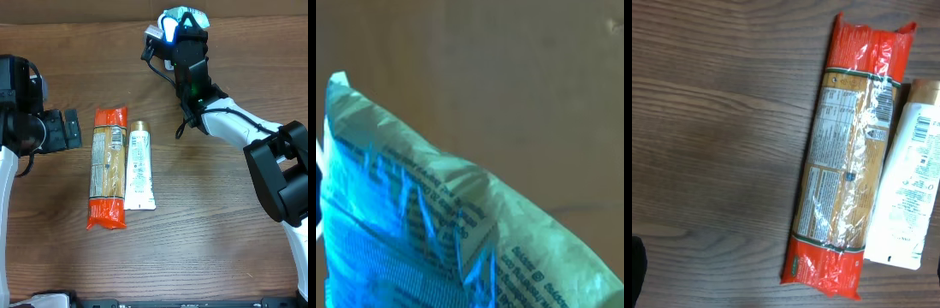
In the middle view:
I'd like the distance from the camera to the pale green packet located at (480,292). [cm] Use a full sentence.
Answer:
The pale green packet located at (480,292) lies at roughly 8.2 centimetres from the camera.
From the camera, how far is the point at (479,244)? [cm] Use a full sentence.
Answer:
Judging by eye, the point at (479,244) is 8.5 centimetres from the camera.
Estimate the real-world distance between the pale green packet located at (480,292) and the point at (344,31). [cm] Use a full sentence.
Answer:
The distance of the pale green packet located at (480,292) from the point at (344,31) is about 18.5 centimetres.
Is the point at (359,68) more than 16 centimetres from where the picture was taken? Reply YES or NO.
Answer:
YES
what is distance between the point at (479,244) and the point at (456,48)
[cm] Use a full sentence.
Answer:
The point at (456,48) lies at a distance from the point at (479,244) of about 15.5 centimetres.
